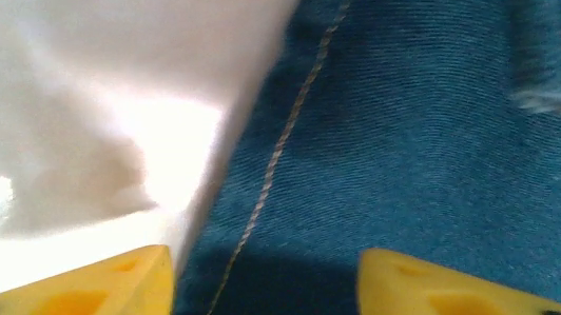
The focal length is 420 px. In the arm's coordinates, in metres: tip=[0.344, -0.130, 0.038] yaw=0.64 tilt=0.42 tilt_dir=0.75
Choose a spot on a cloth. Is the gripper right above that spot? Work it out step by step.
Cloth: pixel (440, 138)
Going straight down, the gripper lands at: (235, 217)
Error right in the picture: about 0.064 m
Error up in the picture: about 0.014 m
Picture right, in the arm's axes = (cos(yaw), sin(yaw)) = (cos(0.64), sin(0.64)) = (0.802, 0.597)
Picture up, in the arm's axes = (-sin(yaw), cos(yaw)) = (-0.597, 0.802)
Move = error right * picture right + error up * picture up = 0.064 * (0.802, 0.597) + 0.014 * (-0.597, 0.802) = (0.043, 0.049) m
Goal = tip + move = (0.344, -0.130) + (0.043, 0.049) = (0.387, -0.081) m
Length of the move = sqrt(0.043^2 + 0.049^2) = 0.065 m
Lined up (within 0.02 m)? 0.065 >= 0.02, so no
